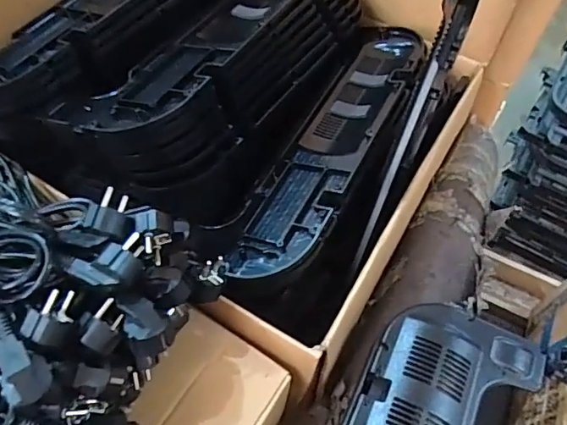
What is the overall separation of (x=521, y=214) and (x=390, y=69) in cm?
100.2

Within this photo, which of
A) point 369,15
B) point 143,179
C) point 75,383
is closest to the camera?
point 75,383

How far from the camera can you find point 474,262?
2.138 ft

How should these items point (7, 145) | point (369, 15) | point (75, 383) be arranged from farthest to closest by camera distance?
1. point (369, 15)
2. point (7, 145)
3. point (75, 383)

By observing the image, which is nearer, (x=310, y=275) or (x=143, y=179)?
(x=143, y=179)

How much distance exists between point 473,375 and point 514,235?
3.751ft

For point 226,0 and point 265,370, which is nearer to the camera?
point 265,370

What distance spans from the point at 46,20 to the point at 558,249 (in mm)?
1484

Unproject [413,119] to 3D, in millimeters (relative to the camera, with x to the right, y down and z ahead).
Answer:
(143, -102, 536)

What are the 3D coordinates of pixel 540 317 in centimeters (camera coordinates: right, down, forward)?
(39.5, 16.2, 75.0)

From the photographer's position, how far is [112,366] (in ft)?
1.254

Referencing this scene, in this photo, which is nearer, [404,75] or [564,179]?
[404,75]

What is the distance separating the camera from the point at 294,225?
0.535m

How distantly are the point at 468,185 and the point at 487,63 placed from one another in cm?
19.5

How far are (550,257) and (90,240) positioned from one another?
1487 mm

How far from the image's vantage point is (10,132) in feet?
1.910

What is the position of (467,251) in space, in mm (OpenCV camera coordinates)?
(247, 52, 653)

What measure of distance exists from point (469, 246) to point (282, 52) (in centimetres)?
35.9

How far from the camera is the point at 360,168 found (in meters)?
0.569

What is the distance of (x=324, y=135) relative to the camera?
2.119ft

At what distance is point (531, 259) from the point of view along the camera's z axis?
153.5cm

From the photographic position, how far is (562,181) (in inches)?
54.06

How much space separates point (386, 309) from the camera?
59.8 centimetres
